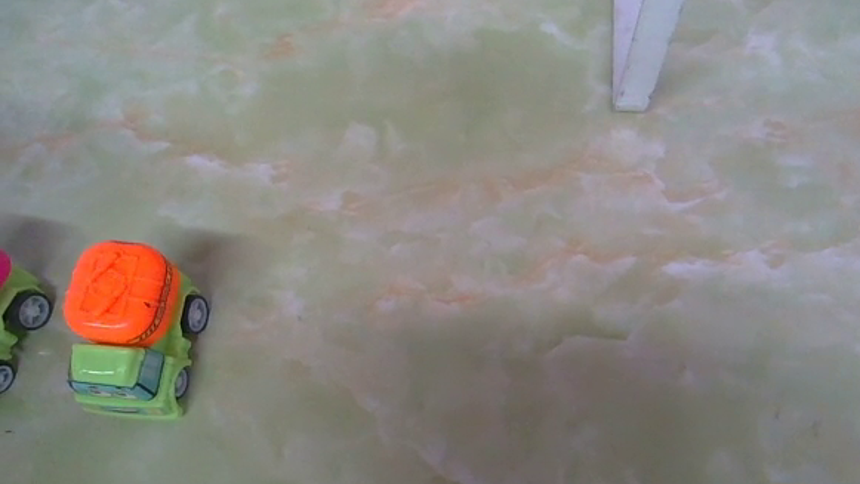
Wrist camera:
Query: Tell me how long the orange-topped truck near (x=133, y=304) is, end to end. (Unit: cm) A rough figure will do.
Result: 5
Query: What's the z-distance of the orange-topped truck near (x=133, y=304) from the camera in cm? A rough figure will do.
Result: 16
